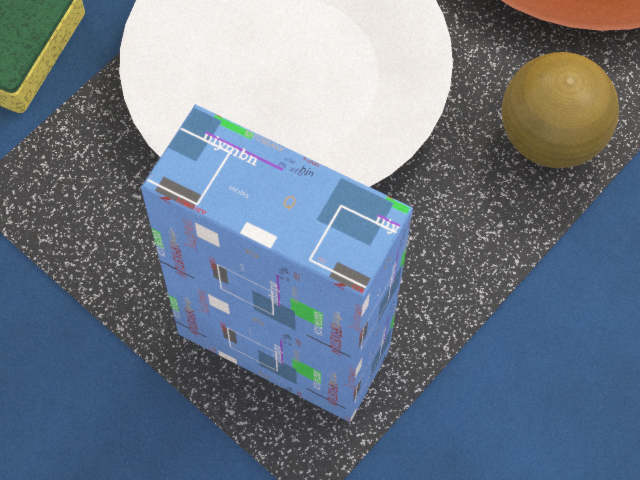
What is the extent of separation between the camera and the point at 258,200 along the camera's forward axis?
499 mm

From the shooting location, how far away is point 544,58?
2.154 feet

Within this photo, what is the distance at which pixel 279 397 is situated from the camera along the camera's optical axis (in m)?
0.638

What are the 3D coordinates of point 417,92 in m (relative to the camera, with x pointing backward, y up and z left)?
(-0.688, 0.075, -0.049)

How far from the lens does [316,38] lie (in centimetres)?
71.2

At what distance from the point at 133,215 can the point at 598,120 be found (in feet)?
0.758

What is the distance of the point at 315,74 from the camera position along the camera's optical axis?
2.308 feet

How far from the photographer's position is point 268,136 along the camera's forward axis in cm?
68.9

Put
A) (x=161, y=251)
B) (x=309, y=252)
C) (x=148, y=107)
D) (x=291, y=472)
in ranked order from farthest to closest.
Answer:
1. (x=148, y=107)
2. (x=291, y=472)
3. (x=161, y=251)
4. (x=309, y=252)

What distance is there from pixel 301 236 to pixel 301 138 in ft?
0.660

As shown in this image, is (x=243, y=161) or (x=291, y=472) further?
(x=291, y=472)

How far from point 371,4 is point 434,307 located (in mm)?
169

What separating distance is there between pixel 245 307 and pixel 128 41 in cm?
19.3

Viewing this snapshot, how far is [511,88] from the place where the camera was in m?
0.660

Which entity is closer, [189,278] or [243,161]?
[243,161]

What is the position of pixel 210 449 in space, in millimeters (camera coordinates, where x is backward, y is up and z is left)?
(-629, -97, 51)

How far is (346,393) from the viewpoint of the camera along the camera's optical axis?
23.45 inches
